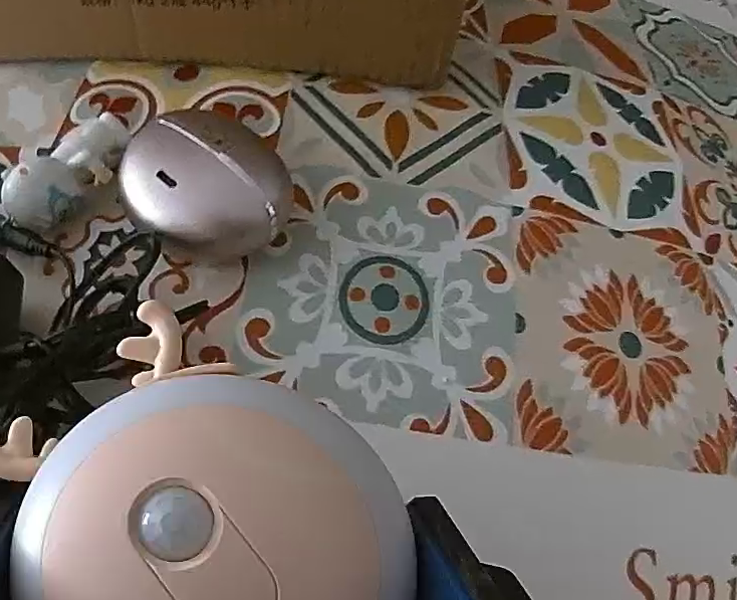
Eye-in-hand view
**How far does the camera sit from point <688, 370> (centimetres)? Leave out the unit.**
20.9

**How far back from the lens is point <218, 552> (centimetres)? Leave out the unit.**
8.1

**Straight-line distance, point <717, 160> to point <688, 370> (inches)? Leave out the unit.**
4.9

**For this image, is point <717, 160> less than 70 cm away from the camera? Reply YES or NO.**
YES

